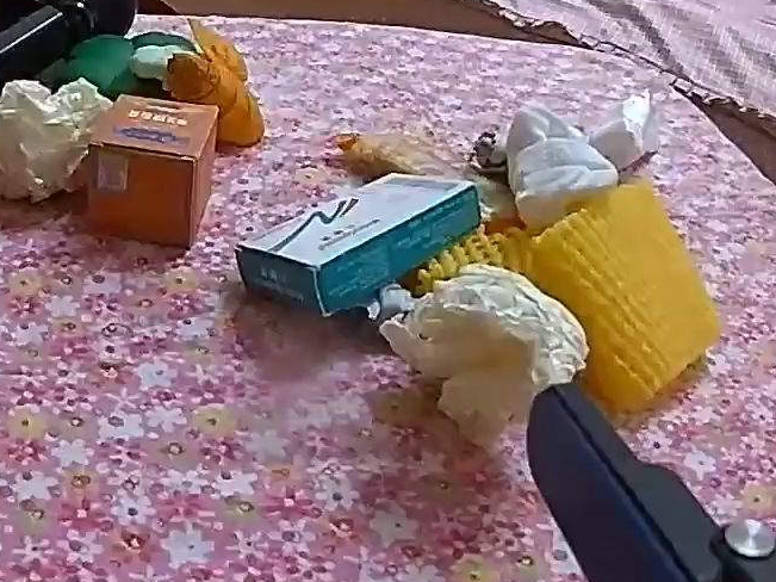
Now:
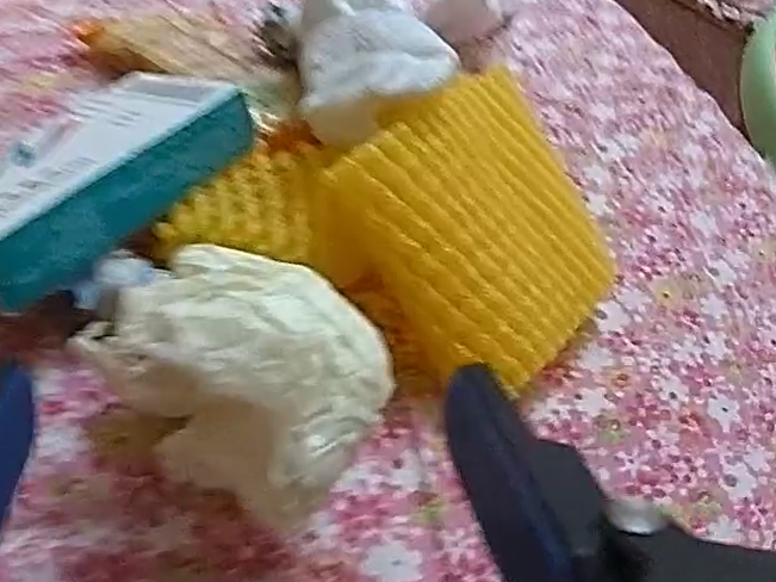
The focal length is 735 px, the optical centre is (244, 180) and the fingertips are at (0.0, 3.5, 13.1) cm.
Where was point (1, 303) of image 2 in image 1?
[322, 307]
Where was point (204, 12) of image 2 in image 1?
[424, 136]
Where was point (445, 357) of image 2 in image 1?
[604, 364]
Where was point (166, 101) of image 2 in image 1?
[422, 189]
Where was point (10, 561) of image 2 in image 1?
[316, 477]
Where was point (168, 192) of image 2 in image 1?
[428, 248]
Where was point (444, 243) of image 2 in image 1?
[609, 288]
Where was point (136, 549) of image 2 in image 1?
[405, 473]
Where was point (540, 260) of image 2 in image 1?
[670, 308]
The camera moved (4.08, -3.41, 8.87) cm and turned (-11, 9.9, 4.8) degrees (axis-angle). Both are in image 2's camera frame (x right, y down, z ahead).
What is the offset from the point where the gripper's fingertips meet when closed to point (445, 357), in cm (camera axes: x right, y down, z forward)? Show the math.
Same point in image 1: (604, 364)
Lens distortion: too large to triangulate
Depth by eye ≈ 17.3 cm
Right of the camera ≈ 5.0 cm
Down from the camera ≈ 4.4 cm
Offset = (right, down, depth) - fingertips = (5.0, 4.4, 17.3) - (0.0, 3.5, 13.1) = (5.0, 0.9, 4.2) cm
Would the fingertips close on that exact spot? no
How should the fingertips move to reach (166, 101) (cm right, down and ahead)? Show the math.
Same point in image 1: (422, 189)
Lens distortion: small
With the camera's turn undone = (422, 189) rotated by (11, -9.9, -4.8) degrees = (288, 38)
Disparity in x = 288 - 166 = 122 px
Pixels from centre = 288 - 244 = 44 px
Depth = (focal length · move right - pixels from centre · move ahead) / disparity = (735 · 4.08 - 44 · 8.87) / 122 = (2998.8 - 390.28) / 122 = 2608.52 / 122 = 21.4 cm
Right of the camera = (x - centre x) · depth / focal length = (166 - 244) · 21.4 / 735 = -2.3 cm
Down from the camera = (y - centre y) · depth / focal length = (101 - 180) · 21.4 / 735 = -2.3 cm
Offset = (right, down, depth) - fingertips = (-2.3, -2.3, 21.4) - (0.0, 3.5, 13.1) = (-2.3, -5.8, 8.3) cm
Would the fingertips close on that exact spot? no
